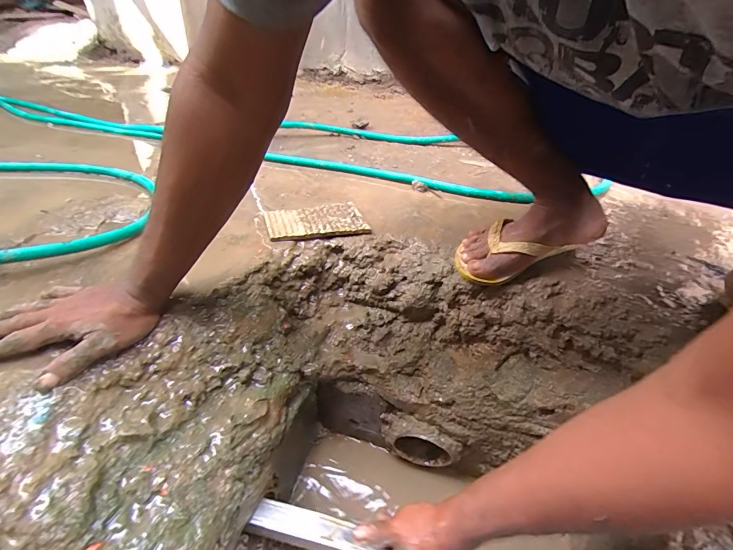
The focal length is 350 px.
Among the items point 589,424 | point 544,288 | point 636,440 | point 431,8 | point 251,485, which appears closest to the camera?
point 636,440

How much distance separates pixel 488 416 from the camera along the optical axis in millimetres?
453

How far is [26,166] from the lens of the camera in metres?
0.657

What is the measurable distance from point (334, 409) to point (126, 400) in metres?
0.340

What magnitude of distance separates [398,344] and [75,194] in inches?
24.79

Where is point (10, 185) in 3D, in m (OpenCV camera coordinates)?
(-0.651, -0.163, 0.635)

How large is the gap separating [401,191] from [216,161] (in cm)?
45.5

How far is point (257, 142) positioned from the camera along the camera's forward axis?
33.6 centimetres

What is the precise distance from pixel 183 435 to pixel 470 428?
35.6 cm

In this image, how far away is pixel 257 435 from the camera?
40.7 cm

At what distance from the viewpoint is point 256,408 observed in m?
0.421

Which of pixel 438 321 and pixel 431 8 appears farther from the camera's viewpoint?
pixel 438 321

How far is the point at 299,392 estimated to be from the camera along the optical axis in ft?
1.618

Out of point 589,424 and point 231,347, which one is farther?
point 231,347

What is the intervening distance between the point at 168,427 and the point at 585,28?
49.1 cm

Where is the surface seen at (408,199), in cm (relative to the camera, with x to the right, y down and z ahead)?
(8.5, -15.3, 70.4)

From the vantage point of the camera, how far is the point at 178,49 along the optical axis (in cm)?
225.9

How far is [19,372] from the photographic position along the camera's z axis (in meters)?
0.339

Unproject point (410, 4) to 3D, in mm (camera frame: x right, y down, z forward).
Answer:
(44, -271, 348)

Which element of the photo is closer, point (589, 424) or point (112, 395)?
point (589, 424)

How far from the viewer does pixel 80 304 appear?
36.8 cm

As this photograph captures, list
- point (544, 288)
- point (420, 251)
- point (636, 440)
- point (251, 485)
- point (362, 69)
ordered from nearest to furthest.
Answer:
point (636, 440) → point (251, 485) → point (544, 288) → point (420, 251) → point (362, 69)

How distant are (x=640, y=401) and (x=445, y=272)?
1.016 feet
